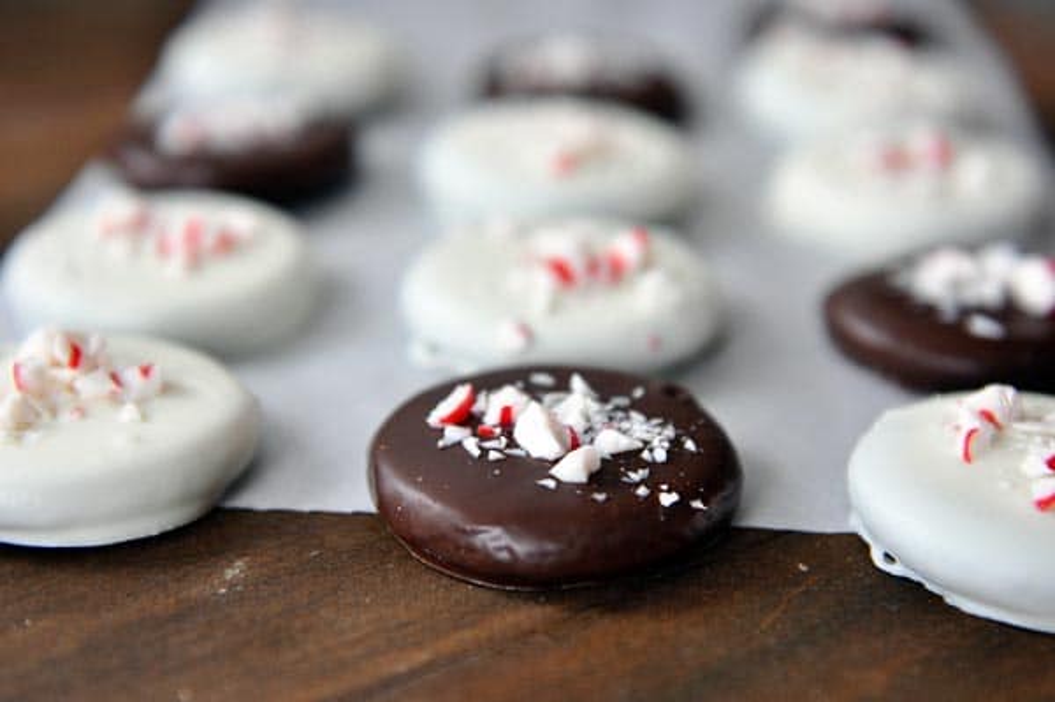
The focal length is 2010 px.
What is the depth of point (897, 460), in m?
0.274
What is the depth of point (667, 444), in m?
0.277
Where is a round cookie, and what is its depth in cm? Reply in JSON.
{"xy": [552, 477], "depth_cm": 26.8}
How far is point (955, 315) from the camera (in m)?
0.313
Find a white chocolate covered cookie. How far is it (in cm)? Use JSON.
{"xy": [561, 298], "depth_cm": 31.6}
